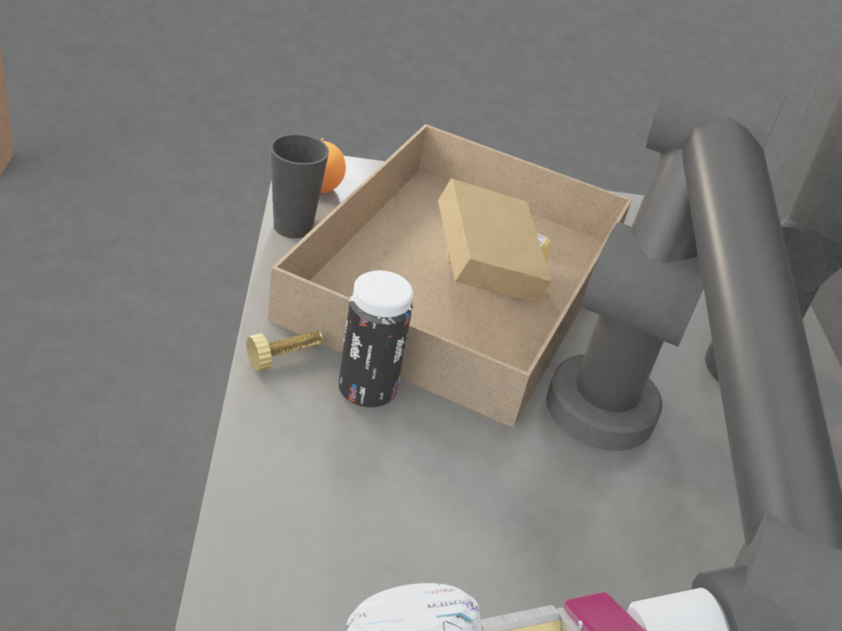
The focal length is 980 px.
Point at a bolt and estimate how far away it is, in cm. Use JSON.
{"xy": [266, 350], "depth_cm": 101.8}
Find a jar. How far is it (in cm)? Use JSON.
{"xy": [375, 338], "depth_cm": 95.6}
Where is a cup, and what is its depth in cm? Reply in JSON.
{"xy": [296, 182], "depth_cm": 116.9}
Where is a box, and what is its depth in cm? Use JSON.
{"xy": [492, 242], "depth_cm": 110.6}
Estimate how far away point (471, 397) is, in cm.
103.5
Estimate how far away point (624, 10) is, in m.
3.866
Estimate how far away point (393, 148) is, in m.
2.776
